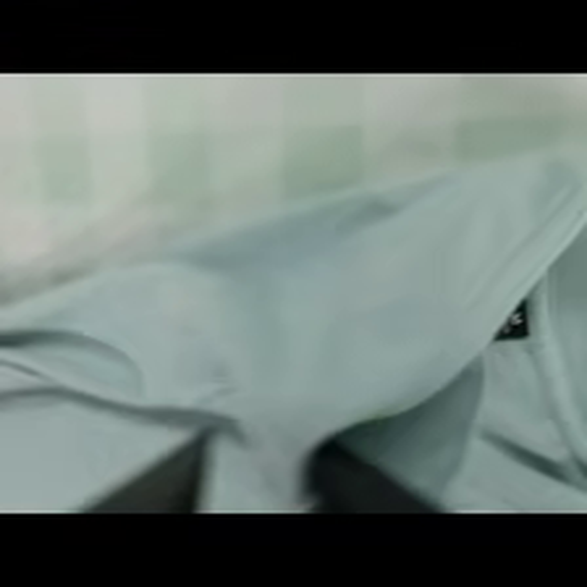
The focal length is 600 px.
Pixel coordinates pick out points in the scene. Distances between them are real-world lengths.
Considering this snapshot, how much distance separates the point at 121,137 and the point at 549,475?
28.1 cm

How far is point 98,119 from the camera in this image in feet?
1.115

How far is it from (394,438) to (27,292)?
252mm

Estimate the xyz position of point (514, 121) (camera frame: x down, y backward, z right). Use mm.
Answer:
(-84, -247, 106)

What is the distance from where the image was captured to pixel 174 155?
323 mm

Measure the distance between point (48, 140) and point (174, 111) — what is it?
0.092 metres

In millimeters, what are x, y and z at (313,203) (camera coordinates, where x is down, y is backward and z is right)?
(-61, -299, 29)

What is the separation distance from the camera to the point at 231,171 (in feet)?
1.016

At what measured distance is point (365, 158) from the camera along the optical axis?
10.91 inches

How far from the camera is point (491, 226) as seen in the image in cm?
26.7

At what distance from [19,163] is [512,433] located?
1.054 feet

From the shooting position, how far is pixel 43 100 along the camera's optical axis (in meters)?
0.355

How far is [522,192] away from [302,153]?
0.331 ft

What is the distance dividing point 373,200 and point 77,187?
0.179m

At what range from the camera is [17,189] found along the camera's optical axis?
14.97 inches

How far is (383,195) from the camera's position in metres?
0.283

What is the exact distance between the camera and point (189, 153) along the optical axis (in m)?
0.319

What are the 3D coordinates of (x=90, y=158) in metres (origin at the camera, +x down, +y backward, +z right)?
(-0.097, -0.349, -0.095)
